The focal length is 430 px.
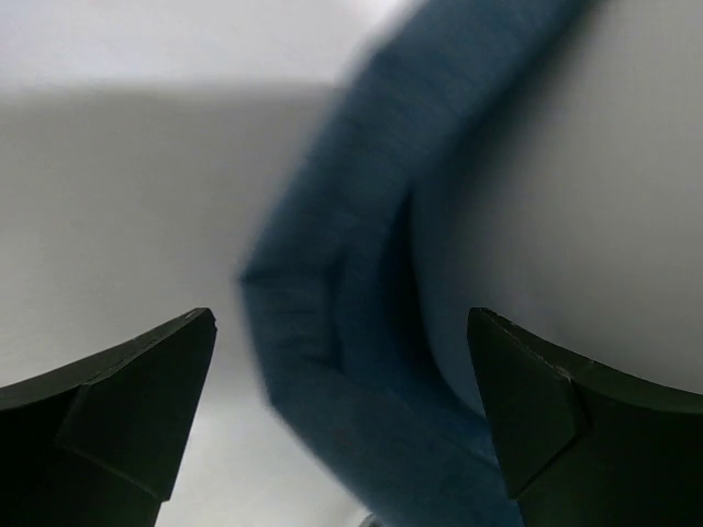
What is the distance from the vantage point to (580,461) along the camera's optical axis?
0.077m

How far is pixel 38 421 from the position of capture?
70 millimetres

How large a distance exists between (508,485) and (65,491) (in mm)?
102

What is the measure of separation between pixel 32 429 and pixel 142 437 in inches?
1.47

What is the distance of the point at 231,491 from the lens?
28.1 cm

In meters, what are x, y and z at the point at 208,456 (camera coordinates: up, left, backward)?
(-0.117, 0.089, -0.267)

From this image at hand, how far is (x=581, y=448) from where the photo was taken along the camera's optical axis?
0.077 meters

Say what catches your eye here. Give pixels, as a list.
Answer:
- pillowcase (352,331)

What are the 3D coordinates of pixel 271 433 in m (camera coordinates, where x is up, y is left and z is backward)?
(-0.117, 0.057, -0.306)

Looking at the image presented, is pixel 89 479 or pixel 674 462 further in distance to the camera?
pixel 89 479

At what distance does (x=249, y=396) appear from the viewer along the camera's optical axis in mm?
292

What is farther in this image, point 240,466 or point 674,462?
point 240,466

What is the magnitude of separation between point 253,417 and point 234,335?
2.42 inches

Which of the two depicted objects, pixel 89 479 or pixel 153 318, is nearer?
pixel 89 479

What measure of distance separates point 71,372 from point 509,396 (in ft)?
0.340

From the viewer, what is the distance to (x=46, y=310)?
0.200 meters

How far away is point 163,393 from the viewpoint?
11.4 centimetres

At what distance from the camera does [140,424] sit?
0.335ft
